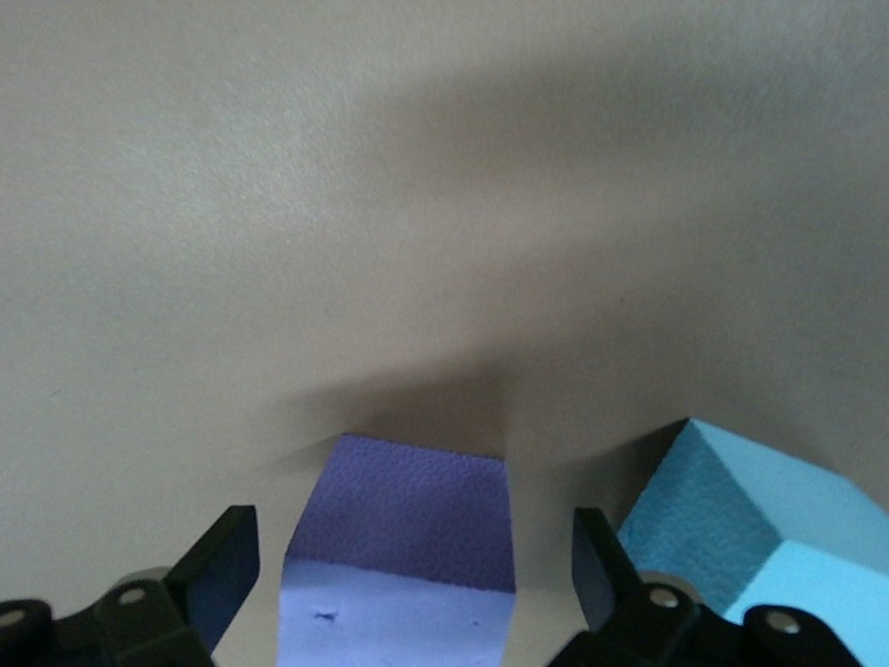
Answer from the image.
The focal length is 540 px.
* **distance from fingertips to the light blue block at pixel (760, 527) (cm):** 9.4
